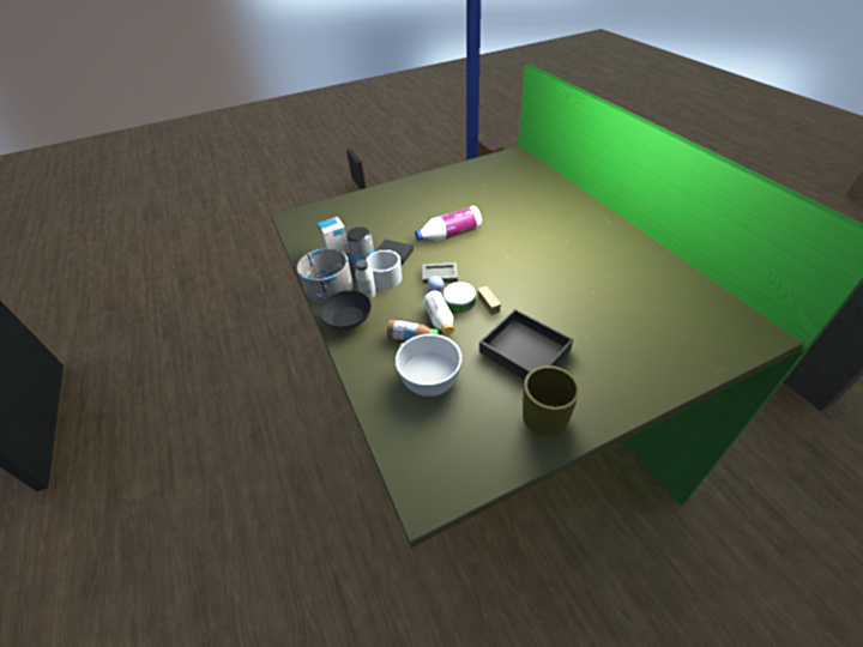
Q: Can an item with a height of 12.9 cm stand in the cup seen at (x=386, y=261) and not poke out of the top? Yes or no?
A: No.
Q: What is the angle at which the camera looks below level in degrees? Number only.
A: 46
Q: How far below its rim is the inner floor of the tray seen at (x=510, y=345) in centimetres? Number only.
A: 3.4
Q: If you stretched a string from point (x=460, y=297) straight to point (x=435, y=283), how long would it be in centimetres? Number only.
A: 8.5
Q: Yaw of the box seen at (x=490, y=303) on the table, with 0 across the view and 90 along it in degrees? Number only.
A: 67
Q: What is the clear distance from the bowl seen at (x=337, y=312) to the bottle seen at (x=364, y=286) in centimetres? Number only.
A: 1.7
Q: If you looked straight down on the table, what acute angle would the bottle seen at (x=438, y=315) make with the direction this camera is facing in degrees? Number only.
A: 16
